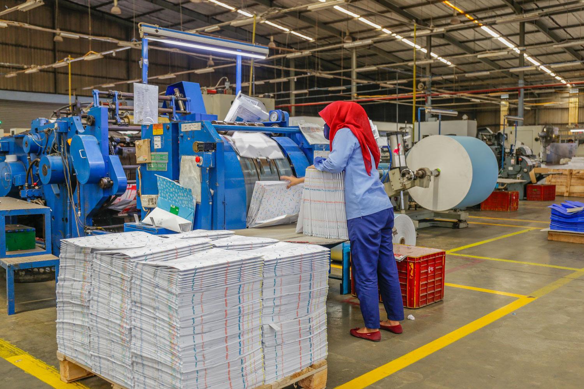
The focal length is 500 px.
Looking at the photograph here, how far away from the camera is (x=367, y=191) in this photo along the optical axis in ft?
12.7

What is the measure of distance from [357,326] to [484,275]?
2654 mm

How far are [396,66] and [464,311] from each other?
2385cm

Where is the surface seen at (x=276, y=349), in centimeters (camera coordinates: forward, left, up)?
(288, 9, -90)

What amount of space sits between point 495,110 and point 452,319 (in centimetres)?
3433

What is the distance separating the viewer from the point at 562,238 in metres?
8.81

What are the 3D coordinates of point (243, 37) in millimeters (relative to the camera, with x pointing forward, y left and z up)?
(24203, 2338, 7621)

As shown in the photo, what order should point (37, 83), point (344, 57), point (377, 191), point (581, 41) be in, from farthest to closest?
point (344, 57) > point (37, 83) > point (581, 41) > point (377, 191)

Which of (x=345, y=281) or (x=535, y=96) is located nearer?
(x=345, y=281)

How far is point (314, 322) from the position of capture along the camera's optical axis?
3113mm

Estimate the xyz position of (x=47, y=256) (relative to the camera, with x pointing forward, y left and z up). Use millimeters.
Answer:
(5184, 2548, -643)

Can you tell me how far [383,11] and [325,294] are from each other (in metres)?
17.7

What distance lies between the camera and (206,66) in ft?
86.6

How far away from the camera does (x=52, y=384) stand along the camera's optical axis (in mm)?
3318

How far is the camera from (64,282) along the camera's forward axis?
3.24m

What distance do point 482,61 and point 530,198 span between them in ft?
37.9

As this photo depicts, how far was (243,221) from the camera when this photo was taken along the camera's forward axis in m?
4.75

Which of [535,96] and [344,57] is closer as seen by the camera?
[344,57]

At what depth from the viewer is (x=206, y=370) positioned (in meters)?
2.53

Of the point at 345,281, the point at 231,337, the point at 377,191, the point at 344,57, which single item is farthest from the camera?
the point at 344,57

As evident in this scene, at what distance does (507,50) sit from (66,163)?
15.2 m

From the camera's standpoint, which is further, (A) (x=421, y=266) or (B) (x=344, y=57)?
(B) (x=344, y=57)

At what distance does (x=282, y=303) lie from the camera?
291 centimetres
